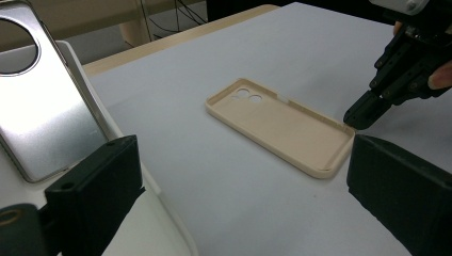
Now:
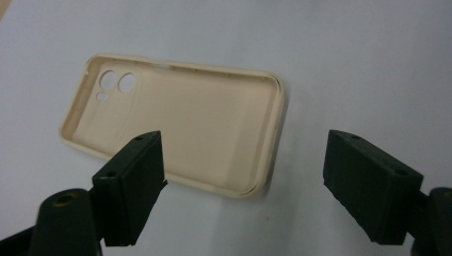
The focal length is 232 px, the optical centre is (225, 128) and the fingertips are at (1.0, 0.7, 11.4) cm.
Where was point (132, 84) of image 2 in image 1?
[258, 101]
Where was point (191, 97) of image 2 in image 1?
[294, 120]
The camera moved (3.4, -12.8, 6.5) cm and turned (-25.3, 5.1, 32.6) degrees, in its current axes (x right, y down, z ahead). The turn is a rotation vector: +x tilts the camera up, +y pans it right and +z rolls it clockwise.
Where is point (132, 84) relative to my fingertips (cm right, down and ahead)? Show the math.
Match in image 1: (258, 101)
Lens distortion: small
Corrected for the turn = (258, 101) rotated by (25.3, -5.1, -32.6) degrees = (187, -21)
Shift in y = -21 - 84 = -105 px
Pixels from centre = -21 - 128 = -149 px
Depth = (focal length · move down - pixels from centre · move ahead) / shift = (232 · (-12.8) - (-149) · 6.5) / (-105) = (-2969.6 - (-968.5)) / (-105) = -2001.1 / (-105) = 19.1 cm
Right of the camera = (x - centre x) · depth / focal length = (132 - 225) · 19.1 / 232 = -7.7 cm
Down from the camera = (y - centre y) · depth / focal length = (84 - 128) · 19.1 / 232 = -3.6 cm
Offset = (right, down, depth) - fingertips = (-7.7, -3.6, 19.1) - (1.0, 0.7, 11.4) = (-8.7, -4.3, 7.7) cm
Is that point where the fingertips would close? no
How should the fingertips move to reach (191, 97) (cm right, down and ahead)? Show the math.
Match in image 1: (294, 120)
Lens distortion: small
Corrected for the turn = (294, 120) rotated by (25.3, -5.1, -32.6) degrees = (233, -22)
Shift in y = -22 - 97 = -119 px
Pixels from centre = -22 - 128 = -150 px
Depth = (focal length · move down - pixels from centre · move ahead) / shift = (232 · (-12.8) - (-150) · 6.5) / (-119) = (-2969.6 - (-975)) / (-119) = -1994.6 / (-119) = 16.8 cm
Right of the camera = (x - centre x) · depth / focal length = (191 - 225) · 16.8 / 232 = -2.5 cm
Down from the camera = (y - centre y) · depth / focal length = (97 - 128) · 16.8 / 232 = -2.2 cm
Offset = (right, down, depth) - fingertips = (-2.5, -2.2, 16.8) - (1.0, 0.7, 11.4) = (-3.5, -2.9, 5.4) cm
Is that point where the fingertips would close? no
